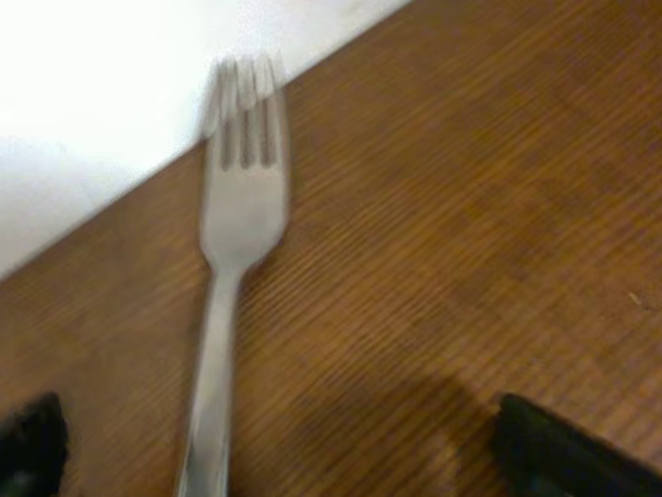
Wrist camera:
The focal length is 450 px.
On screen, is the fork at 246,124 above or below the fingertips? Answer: above
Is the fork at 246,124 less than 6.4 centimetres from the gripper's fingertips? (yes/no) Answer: no
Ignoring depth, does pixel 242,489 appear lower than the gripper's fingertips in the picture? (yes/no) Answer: yes
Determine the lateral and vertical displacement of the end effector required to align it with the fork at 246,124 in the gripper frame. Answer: 1.1 centimetres to the left; 4.6 centimetres up
